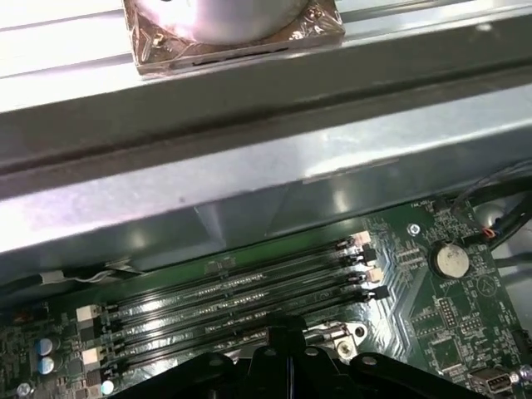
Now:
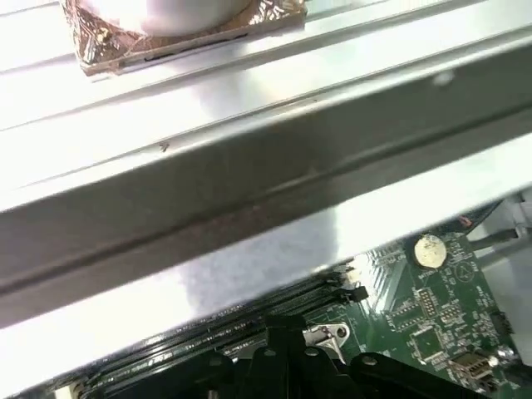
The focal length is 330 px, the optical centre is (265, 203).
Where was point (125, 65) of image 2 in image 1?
[175, 67]
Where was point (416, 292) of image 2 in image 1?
[437, 300]
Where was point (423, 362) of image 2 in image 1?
[440, 372]
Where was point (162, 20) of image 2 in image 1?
[212, 30]
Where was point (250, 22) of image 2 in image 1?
[292, 37]
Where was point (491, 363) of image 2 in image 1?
[512, 379]
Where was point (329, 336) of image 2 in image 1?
[347, 333]
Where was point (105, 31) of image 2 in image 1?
[160, 36]
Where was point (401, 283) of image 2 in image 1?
[422, 290]
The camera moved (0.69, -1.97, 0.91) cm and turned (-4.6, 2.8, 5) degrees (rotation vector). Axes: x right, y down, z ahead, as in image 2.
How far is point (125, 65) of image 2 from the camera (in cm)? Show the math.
In image 1: (175, 67)
Lens distortion: small
Corrected for the turn = (175, 67) rotated by (4.6, -2.8, -5) degrees = (140, 42)
Shift in y = 42 − 65 = -23 px
Pixels from centre = 42 − 203 = -161 px
Depth = (focal length × move down − pixels from centre × move ahead) / shift = (330 × (-1.97) − (-161) × 0.91) / (-23) = (-650.1 − (-146.51)) / (-23) = -503.59 / (-23) = 21.9 cm
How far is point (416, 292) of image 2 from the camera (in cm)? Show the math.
In image 1: (437, 300)
Lens distortion: small
Corrected for the turn = (437, 300) rotated by (4.6, -2.8, -5) degrees = (420, 256)
Shift in y = 256 − 292 = -36 px
Pixels from centre = 256 − 203 = 53 px
Depth = (focal length × move down − pixels from centre × move ahead) / shift = (330 × (-1.97) − 53 × 0.91) / (-36) = (-650.1 − 48.23) / (-36) = -698.33 / (-36) = 19.4 cm
